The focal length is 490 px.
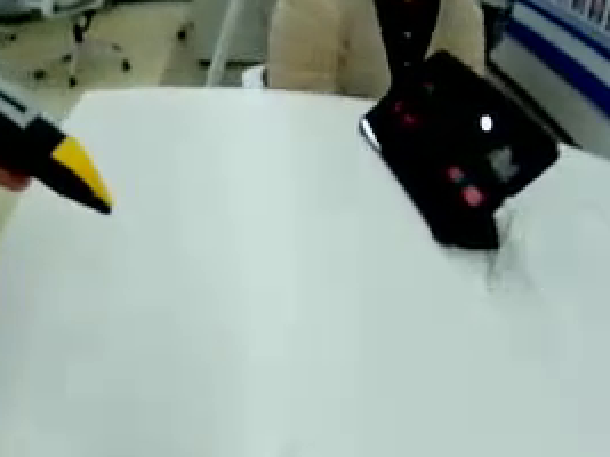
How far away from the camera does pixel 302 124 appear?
0.578m

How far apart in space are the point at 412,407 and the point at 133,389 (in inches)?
7.23

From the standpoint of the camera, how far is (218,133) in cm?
53.5

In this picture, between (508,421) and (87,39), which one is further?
(87,39)

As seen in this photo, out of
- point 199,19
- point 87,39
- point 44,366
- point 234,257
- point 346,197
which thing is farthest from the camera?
point 87,39

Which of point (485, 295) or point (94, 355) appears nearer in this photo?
point (94, 355)

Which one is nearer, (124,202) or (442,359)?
(442,359)

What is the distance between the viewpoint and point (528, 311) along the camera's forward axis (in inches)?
15.57

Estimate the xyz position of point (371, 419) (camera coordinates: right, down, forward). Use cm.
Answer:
(4.6, 11.7, 28.7)

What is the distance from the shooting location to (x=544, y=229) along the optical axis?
50.6 cm

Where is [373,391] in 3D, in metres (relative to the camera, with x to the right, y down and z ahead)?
(0.048, 0.105, 0.304)

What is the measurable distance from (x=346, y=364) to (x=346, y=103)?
424 mm

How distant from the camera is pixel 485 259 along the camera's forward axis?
1.434ft

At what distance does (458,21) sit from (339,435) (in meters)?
0.694

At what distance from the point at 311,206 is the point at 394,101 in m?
0.204

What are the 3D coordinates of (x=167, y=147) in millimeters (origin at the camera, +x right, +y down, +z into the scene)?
(-143, -91, 501)

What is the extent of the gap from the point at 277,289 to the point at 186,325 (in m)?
0.077

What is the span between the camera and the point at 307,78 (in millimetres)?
784

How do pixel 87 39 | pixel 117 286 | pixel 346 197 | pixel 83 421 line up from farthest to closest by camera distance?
pixel 87 39
pixel 346 197
pixel 117 286
pixel 83 421

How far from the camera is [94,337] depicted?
29.8 centimetres

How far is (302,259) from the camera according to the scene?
39.0cm

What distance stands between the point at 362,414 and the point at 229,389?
3.43 inches

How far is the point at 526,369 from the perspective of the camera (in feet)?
1.133
